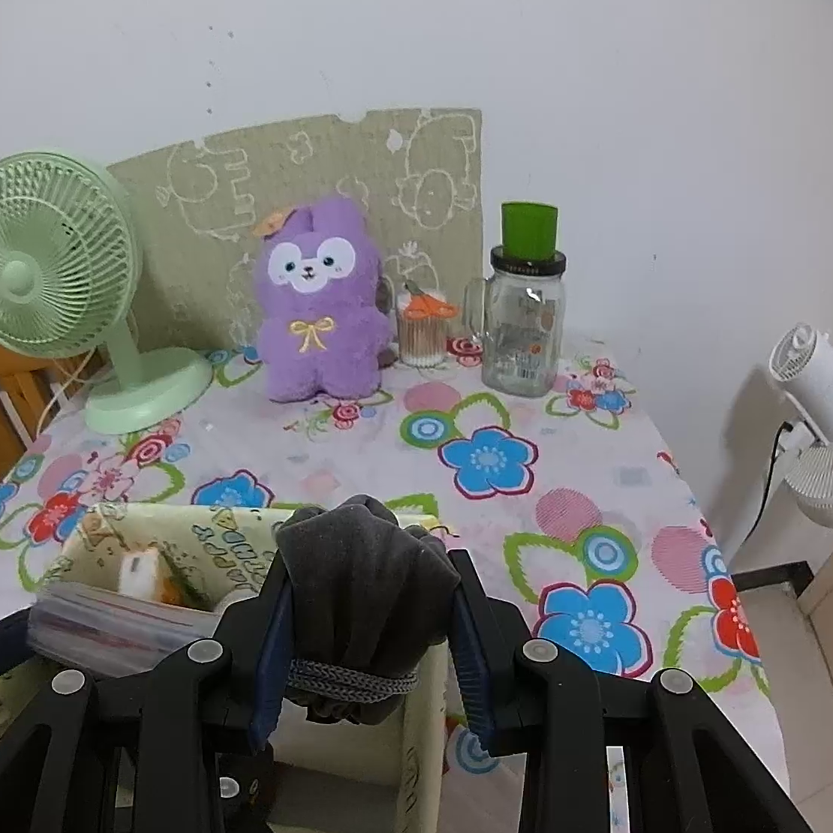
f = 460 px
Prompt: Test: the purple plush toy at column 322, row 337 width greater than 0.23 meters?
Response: no

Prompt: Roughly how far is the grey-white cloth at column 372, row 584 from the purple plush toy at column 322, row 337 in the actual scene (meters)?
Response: 0.36 meters

